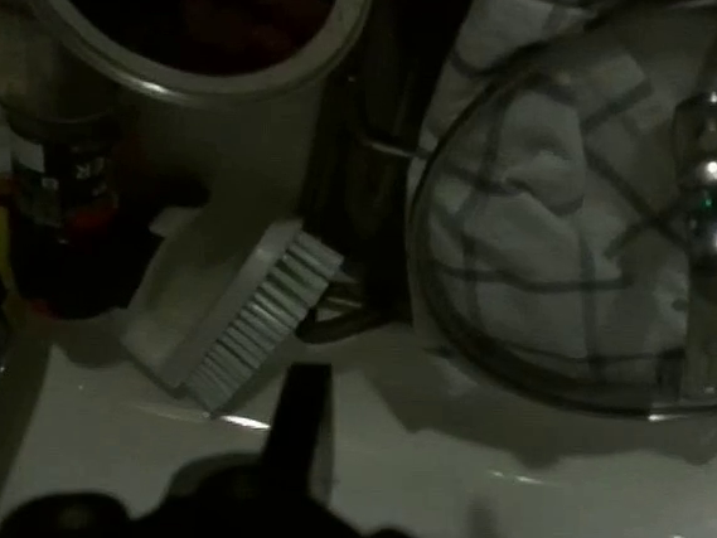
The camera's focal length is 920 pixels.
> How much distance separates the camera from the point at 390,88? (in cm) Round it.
around 28 centimeters
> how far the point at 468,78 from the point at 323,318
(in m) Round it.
around 0.13 meters
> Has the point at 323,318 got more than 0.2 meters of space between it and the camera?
yes
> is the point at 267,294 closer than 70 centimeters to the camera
yes
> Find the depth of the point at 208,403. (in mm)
around 386 millimeters
